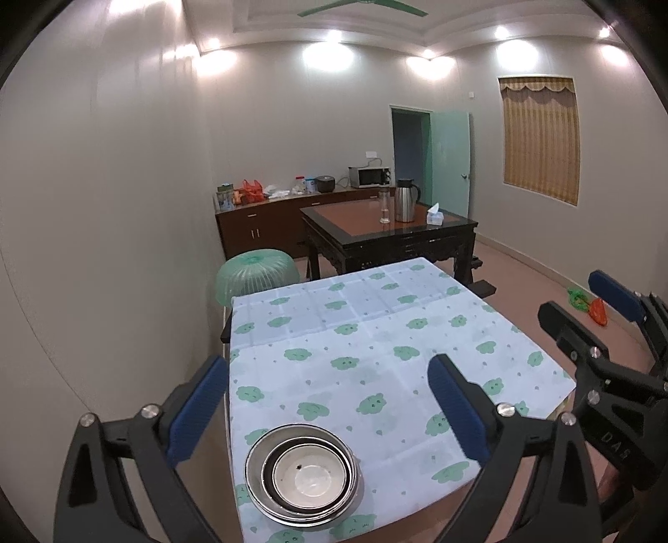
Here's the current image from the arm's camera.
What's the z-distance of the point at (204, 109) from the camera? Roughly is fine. 2.3 meters.
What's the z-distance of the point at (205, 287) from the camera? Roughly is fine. 1.5 meters.
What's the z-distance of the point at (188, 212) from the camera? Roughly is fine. 1.5 meters.
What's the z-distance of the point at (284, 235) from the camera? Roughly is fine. 3.0 meters.
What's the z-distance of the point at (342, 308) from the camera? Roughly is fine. 0.8 meters.
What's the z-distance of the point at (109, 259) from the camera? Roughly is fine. 0.5 meters.
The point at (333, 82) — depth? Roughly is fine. 2.7 meters.
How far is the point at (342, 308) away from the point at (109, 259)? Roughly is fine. 0.7 meters.
